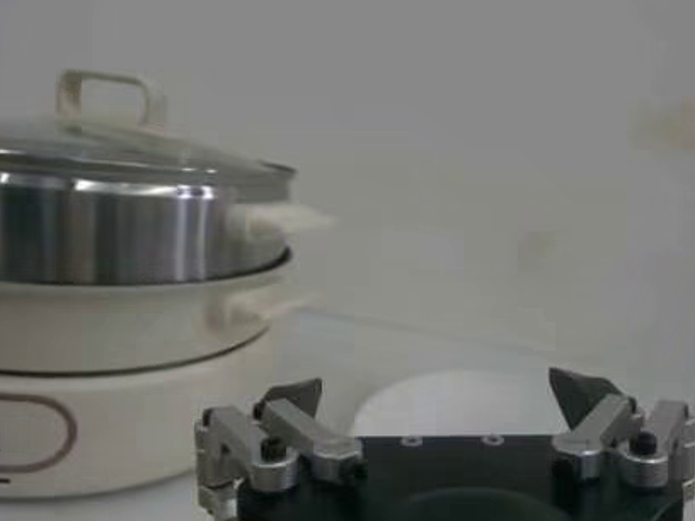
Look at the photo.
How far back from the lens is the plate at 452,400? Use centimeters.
Roughly 54.9 cm.
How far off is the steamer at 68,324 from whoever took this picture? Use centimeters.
Depth: 35.9 cm.
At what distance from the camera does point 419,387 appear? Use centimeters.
The depth is 55.3 cm.
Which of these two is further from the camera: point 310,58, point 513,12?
It would be point 310,58.
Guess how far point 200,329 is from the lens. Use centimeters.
Its depth is about 39.5 cm.
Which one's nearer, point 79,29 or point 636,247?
Closer: point 636,247
